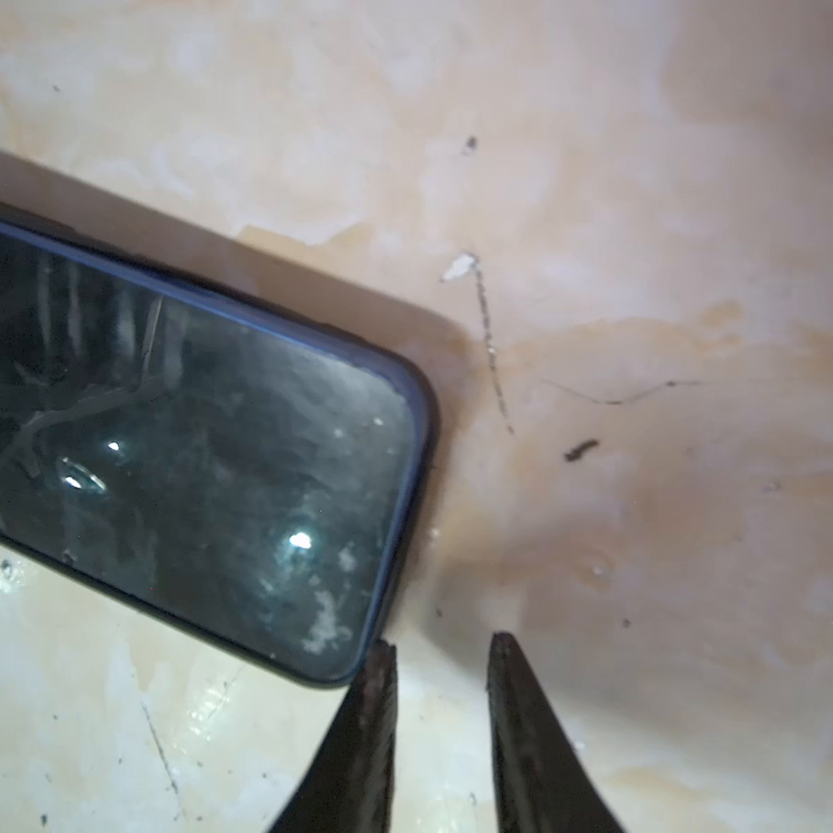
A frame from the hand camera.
Where would the dark phone case at (12, 221) land, bottom or top, once the image is given a quarter-turn clockwise? Answer: Top
Imagine wiping the image blank with a sideways stroke beginning at the left border. Does the bare phone vanish ahead of the centre point? Answer: Yes
